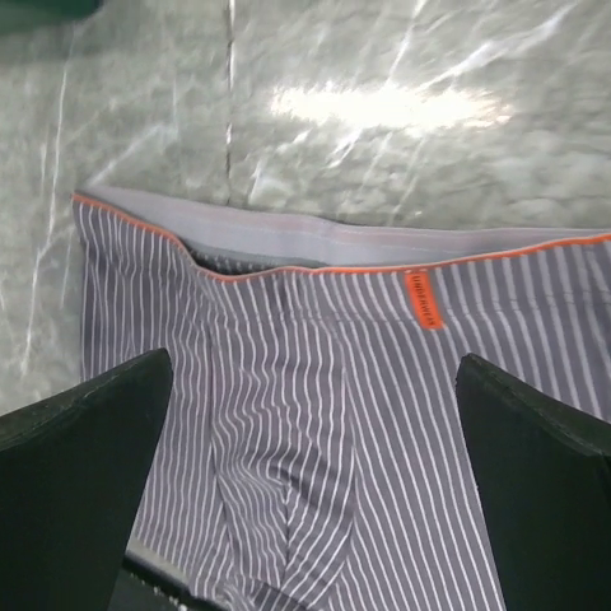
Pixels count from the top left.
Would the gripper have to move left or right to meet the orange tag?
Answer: Right.
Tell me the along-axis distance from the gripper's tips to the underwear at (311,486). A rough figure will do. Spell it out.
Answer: Two centimetres.
